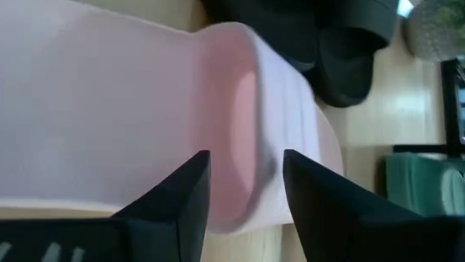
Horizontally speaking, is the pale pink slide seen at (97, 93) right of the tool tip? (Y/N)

N.

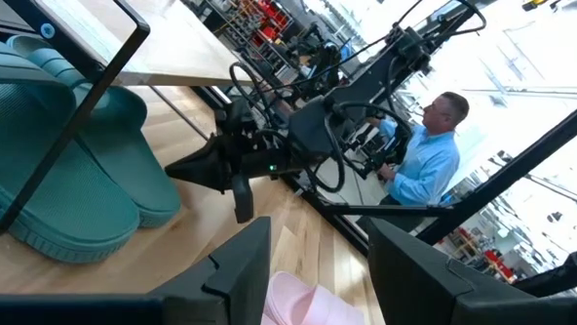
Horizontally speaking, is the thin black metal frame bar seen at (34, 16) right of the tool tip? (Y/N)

N.

